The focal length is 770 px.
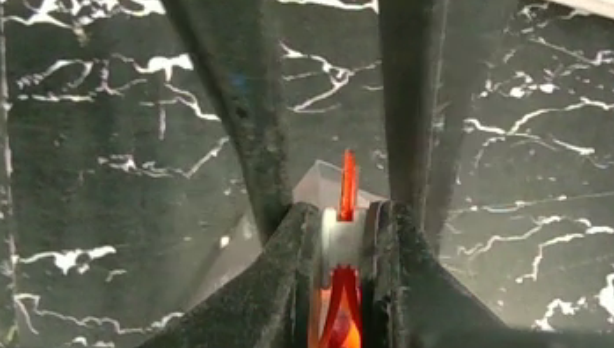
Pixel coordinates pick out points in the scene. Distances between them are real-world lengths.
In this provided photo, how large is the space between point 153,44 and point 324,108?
95 millimetres

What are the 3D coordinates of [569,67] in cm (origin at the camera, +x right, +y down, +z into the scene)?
(16.5, -6.7, 46.2)

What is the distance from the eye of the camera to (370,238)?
137 millimetres

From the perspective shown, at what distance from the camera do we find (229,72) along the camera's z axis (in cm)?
12.7

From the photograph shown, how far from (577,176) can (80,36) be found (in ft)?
0.953

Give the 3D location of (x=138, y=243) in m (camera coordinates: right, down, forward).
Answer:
(-0.080, 0.033, 0.380)

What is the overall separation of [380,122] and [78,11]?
169mm

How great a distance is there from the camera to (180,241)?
0.385 meters

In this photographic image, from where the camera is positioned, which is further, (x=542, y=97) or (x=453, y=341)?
(x=542, y=97)

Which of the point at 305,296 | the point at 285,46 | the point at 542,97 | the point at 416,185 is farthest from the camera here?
the point at 542,97

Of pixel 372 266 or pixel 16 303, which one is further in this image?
pixel 16 303

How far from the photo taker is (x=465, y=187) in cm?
42.7

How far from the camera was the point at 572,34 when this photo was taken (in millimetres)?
470

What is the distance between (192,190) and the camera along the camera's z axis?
1.286 ft

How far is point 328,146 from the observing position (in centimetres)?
41.4

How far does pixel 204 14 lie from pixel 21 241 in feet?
0.914

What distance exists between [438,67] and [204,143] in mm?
268

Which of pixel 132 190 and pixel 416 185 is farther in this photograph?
pixel 132 190

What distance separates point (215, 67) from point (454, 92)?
0.150 ft

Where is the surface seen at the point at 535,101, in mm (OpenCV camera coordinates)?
(140, -44, 451)

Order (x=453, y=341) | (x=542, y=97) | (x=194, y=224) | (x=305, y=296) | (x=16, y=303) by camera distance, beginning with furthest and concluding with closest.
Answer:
1. (x=542, y=97)
2. (x=194, y=224)
3. (x=16, y=303)
4. (x=305, y=296)
5. (x=453, y=341)

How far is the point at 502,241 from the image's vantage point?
42.5 centimetres

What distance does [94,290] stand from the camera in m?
0.371
